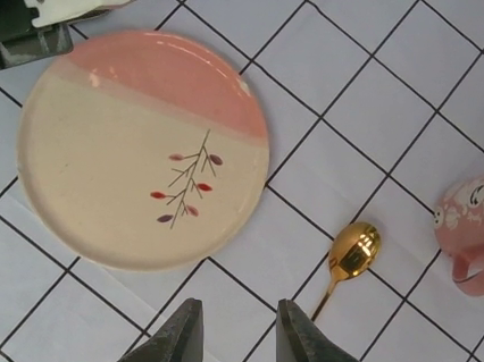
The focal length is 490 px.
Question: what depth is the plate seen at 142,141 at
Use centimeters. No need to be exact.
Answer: 42

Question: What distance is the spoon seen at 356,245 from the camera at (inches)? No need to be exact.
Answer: 17

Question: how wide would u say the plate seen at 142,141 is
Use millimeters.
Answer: 208

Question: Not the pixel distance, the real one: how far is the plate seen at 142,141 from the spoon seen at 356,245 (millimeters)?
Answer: 203

